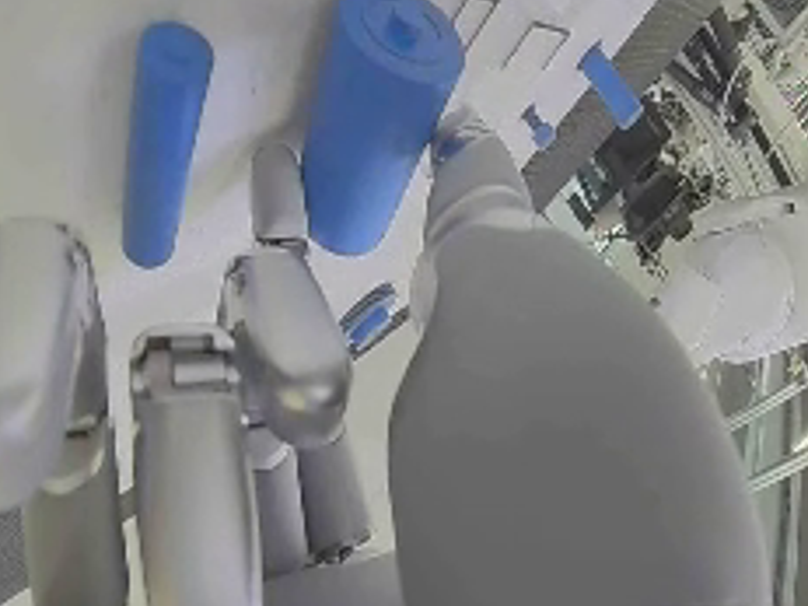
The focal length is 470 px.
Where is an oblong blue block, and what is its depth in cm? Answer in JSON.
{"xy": [173, 71], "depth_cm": 7.6}
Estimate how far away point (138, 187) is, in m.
0.09
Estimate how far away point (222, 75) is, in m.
0.10
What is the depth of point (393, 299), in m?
0.38
